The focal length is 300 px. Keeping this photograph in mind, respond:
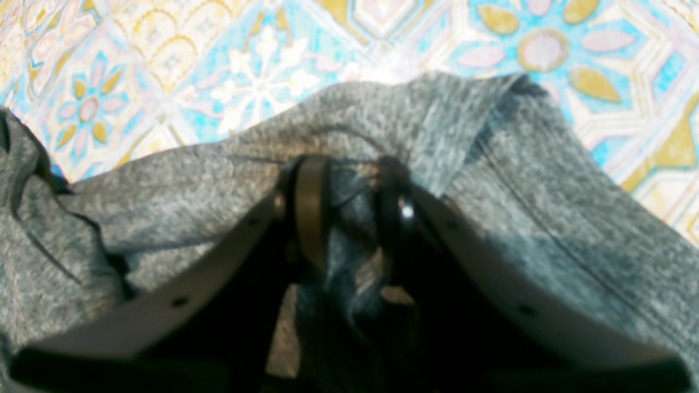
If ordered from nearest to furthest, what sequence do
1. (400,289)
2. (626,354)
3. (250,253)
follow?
(626,354)
(250,253)
(400,289)

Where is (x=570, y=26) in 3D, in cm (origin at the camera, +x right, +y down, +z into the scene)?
(8.1, -6.2, 10.8)

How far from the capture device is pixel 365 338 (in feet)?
0.32

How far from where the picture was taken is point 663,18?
0.10 meters

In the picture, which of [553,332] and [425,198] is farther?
[425,198]

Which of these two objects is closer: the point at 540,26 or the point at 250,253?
the point at 250,253

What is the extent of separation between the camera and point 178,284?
0.06 m

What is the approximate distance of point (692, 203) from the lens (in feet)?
0.30

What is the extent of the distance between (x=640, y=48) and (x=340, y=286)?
131 mm

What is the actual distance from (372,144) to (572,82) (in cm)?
7.5

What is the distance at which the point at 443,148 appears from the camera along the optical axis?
9.7 centimetres

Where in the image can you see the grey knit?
(191, 180)

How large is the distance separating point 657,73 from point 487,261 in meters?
0.10

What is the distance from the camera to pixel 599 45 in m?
0.10

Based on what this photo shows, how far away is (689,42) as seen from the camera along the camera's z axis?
9.7 centimetres

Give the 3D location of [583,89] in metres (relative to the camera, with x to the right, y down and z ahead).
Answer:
(0.082, -0.038, 0.104)

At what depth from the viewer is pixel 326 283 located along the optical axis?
0.325 ft
